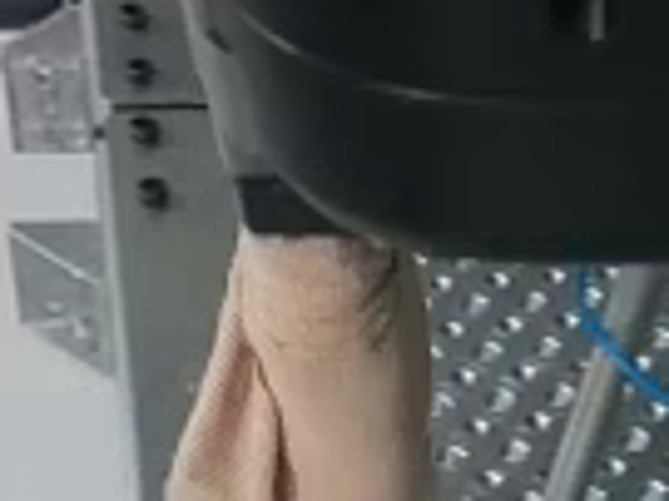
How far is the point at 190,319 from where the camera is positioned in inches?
19.17

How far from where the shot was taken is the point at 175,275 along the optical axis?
0.50 m

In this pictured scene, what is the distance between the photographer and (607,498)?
17.73 inches

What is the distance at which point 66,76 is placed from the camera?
59.4 centimetres

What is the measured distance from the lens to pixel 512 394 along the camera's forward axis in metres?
0.48

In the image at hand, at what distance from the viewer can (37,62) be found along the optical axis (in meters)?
0.59

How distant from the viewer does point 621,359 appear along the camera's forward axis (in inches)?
13.98

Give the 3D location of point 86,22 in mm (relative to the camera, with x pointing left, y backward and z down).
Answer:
(89, -580, -82)

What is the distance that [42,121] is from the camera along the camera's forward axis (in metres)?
0.61

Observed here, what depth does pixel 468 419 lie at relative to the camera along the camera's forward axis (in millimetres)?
467
